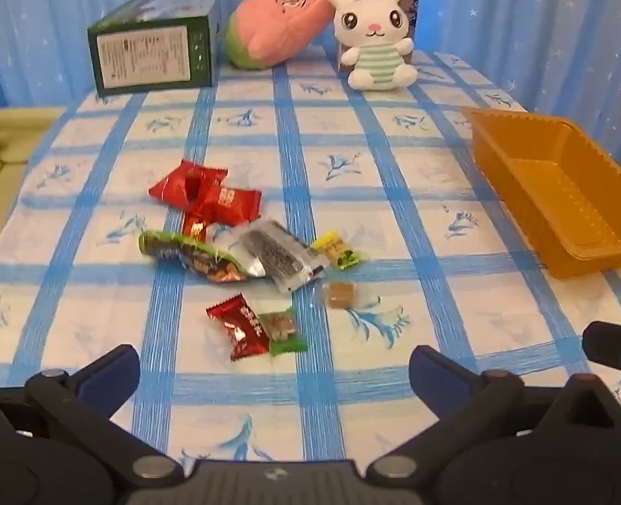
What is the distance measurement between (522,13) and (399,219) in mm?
727

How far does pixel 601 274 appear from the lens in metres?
0.381

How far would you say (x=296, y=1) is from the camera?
0.636 metres

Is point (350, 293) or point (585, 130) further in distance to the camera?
point (585, 130)

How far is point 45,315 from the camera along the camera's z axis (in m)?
0.303

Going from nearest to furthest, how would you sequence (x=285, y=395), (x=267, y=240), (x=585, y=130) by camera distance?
(x=285, y=395)
(x=267, y=240)
(x=585, y=130)

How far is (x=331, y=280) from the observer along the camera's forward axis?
1.176 feet

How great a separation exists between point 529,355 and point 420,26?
2.656 feet

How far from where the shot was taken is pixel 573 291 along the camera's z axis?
0.362 metres

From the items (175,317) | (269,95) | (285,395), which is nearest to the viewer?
(285,395)

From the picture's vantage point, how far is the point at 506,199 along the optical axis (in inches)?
17.35

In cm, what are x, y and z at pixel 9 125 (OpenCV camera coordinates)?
(-89.5, -38.5, 95.6)

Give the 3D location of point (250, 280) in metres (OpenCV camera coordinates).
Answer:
(-0.051, 0.024, 0.352)

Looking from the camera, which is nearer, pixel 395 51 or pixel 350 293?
pixel 350 293

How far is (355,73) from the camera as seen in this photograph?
60.1 centimetres

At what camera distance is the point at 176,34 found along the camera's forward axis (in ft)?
1.797

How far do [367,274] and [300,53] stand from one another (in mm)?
577

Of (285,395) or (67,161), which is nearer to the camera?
(285,395)

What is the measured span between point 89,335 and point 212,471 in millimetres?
291

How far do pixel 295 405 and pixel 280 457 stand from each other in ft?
0.131

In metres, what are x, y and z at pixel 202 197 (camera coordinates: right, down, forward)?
(-0.103, -0.053, 0.385)

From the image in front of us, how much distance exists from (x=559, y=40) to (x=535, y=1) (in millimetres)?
106

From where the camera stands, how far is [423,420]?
0.894ft
